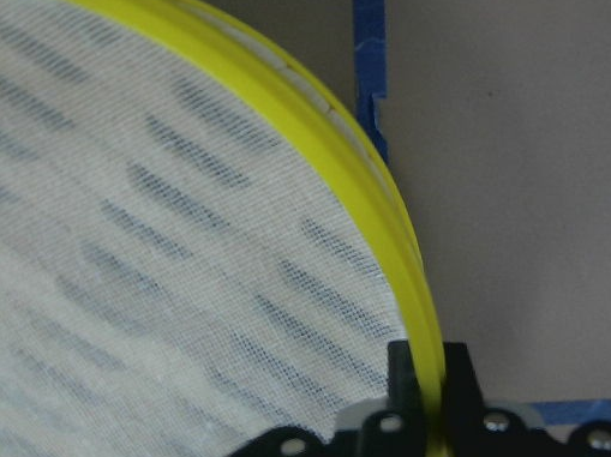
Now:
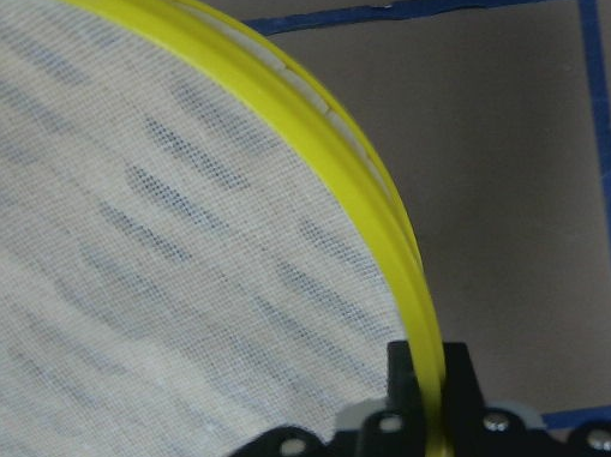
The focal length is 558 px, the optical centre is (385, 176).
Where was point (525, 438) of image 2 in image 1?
on the gripper
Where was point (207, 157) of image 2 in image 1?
moved
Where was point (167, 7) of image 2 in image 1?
moved
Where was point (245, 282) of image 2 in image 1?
moved
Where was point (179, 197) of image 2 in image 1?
moved
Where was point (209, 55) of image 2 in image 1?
moved
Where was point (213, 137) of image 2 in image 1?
moved
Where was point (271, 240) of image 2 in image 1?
moved
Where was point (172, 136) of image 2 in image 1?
moved
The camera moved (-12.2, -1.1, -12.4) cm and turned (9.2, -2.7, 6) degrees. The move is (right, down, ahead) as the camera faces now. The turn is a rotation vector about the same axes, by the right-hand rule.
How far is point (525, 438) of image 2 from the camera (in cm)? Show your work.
In image 1: it moves with the camera, so can't triangulate
Depth ~ 10.9 cm
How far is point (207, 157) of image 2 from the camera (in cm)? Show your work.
In image 1: it moved, so can't triangulate
Depth ~ 15.2 cm
